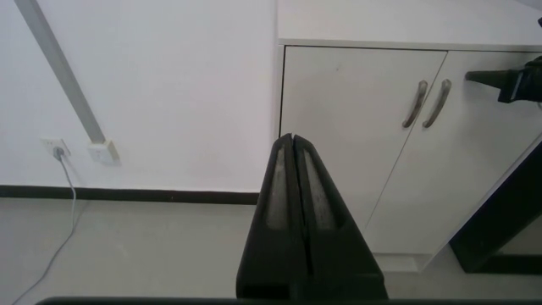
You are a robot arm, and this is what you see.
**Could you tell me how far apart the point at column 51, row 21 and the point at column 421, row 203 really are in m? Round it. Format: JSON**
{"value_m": 0.92}

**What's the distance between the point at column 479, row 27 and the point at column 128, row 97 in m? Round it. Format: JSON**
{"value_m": 0.76}

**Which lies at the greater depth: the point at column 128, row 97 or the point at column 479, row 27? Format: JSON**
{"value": "point at column 128, row 97"}

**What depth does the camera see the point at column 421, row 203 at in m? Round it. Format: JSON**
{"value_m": 0.62}

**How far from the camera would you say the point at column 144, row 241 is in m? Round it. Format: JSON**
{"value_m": 0.92}

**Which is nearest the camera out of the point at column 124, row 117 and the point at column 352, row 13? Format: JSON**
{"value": "point at column 352, row 13"}

